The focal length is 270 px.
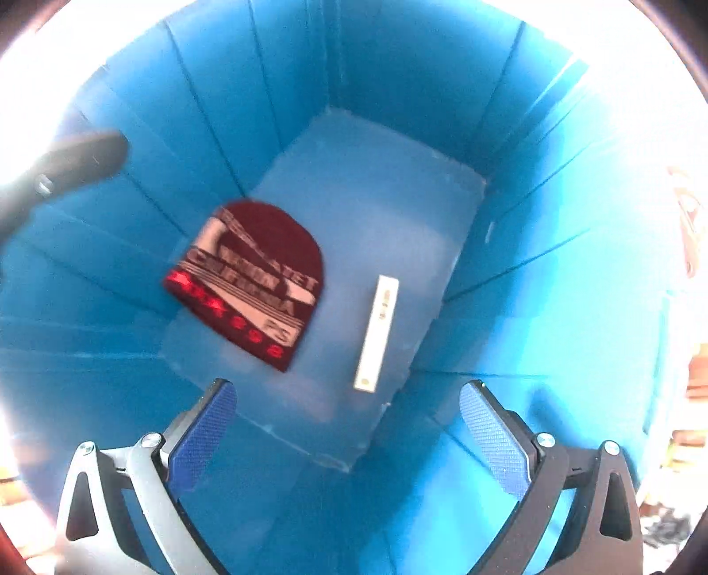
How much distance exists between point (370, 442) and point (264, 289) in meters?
0.191

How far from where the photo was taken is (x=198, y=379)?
25.4cm

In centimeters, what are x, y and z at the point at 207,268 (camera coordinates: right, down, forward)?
(-14.5, -3.2, 24.8)

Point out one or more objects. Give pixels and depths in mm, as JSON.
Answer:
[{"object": "bin", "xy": [552, 310], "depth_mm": 118}]

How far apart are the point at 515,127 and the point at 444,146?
0.339ft

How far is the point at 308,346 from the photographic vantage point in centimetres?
27.0

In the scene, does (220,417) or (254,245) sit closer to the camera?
(220,417)

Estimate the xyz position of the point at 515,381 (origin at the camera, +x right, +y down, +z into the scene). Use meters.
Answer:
(0.089, 0.045, 0.123)

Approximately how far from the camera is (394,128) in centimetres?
30.7

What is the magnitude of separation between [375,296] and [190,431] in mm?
210

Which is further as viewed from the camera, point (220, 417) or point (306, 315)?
point (306, 315)

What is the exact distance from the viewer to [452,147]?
293 millimetres

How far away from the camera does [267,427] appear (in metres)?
0.255

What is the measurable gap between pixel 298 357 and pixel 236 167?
0.682 feet

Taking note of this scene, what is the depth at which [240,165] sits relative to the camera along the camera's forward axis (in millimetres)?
247

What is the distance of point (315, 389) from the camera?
0.869ft

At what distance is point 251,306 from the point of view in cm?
25.8

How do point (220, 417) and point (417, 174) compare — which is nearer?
point (220, 417)
